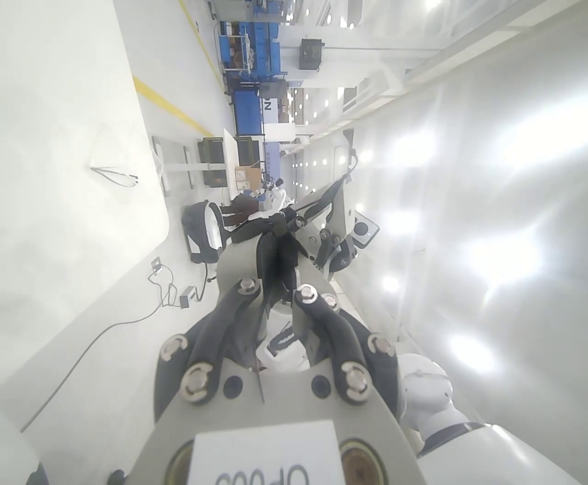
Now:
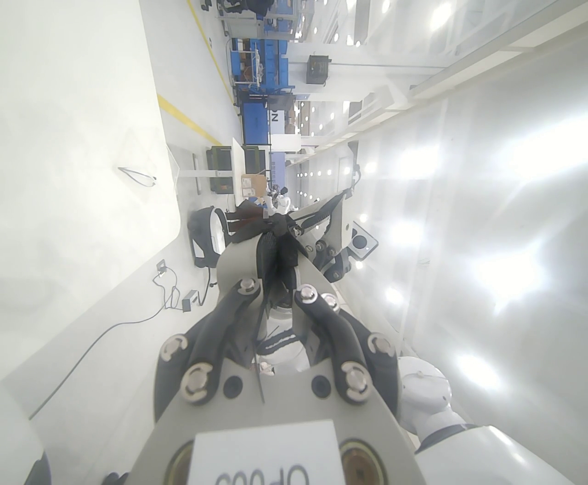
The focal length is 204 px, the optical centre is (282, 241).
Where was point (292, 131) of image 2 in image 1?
[286, 120]
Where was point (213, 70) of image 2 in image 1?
[201, 57]
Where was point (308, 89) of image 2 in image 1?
[301, 75]
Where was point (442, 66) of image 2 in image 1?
[438, 48]
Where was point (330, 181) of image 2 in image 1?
[325, 171]
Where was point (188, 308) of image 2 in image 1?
[186, 305]
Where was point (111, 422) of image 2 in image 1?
[114, 421]
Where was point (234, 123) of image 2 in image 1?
[225, 113]
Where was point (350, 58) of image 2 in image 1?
[344, 41]
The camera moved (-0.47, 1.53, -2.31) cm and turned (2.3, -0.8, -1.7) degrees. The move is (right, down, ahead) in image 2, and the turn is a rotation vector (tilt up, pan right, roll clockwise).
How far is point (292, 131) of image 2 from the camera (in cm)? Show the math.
Same point in image 1: (286, 120)
Lens distortion: small
With the camera's turn undone = (286, 120) rotated by (-2.3, 0.8, 1.7) degrees = (292, 131)
Disparity in x = 292 − 292 = 0 px, too small to triangulate
Depth ≈ 644.1 cm
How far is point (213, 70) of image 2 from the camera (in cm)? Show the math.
Same point in image 1: (201, 57)
Lens distortion: small
With the camera's turn undone = (201, 57) rotated by (-2.3, 0.8, 1.7) degrees = (212, 70)
Disparity in x = 212 − 213 = -1 px, too small to triangulate
Depth ≈ 345.1 cm
